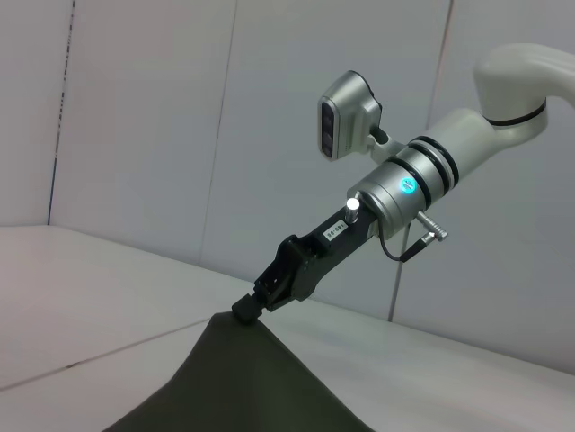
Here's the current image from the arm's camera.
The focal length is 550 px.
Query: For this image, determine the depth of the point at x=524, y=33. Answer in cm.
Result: 72.8cm
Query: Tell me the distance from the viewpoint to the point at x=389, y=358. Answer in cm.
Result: 67.1cm
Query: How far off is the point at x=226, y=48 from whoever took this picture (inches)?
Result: 36.0in
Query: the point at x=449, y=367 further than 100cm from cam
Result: no
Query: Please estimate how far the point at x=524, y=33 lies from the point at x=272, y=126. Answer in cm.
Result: 38.1cm
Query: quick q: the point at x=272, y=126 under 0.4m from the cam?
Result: no
